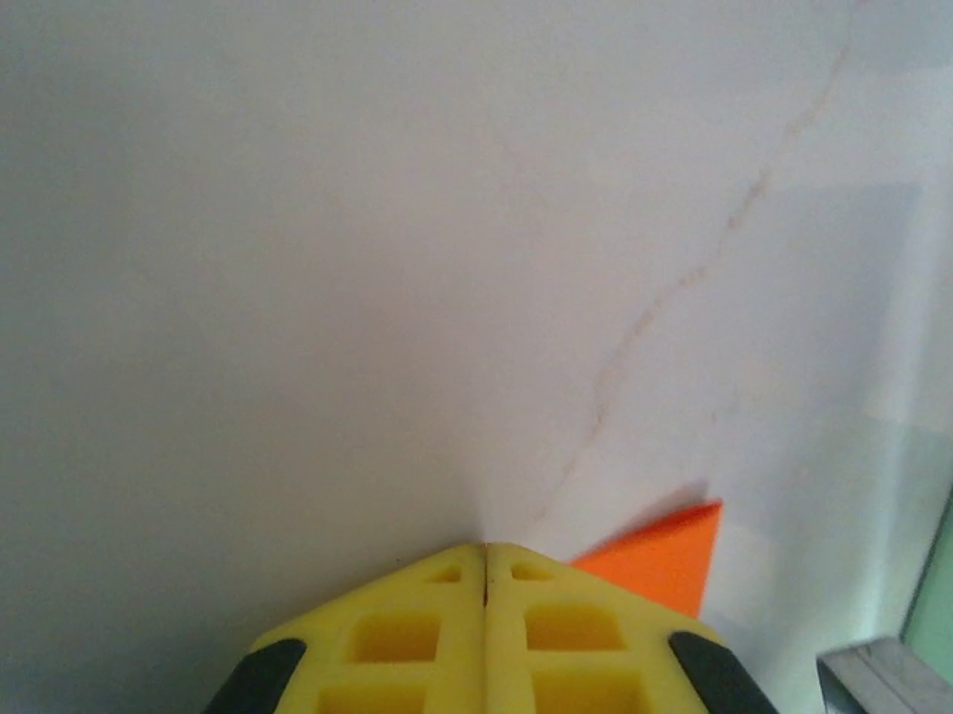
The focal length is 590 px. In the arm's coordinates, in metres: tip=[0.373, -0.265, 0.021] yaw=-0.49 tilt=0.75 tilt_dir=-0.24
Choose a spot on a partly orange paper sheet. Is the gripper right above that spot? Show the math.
Partly orange paper sheet: pixel (660, 561)
Going straight down, the gripper lands at: (481, 569)
Error right in the image ≈ 0.047 m
Error up in the image ≈ -0.019 m
Image right, in the arm's axes = (cos(yaw), sin(yaw)) = (cos(-0.49), sin(-0.49)) = (0.882, -0.471)
Image up, in the arm's axes = (-sin(yaw), cos(yaw)) = (0.471, 0.882)
Move = error right × image right + error up × image up = 0.047 × (0.882, -0.471) + (-0.019) × (0.471, 0.882) = (0.033, -0.039) m
New position = tip + move = (0.373, -0.265) + (0.033, -0.039) = (0.406, -0.304) m
Length of the move = √(0.033² + (-0.039)²) = 0.051 m
Lined up (within 0.02 m)? 0.051 ≥ 0.02, so no
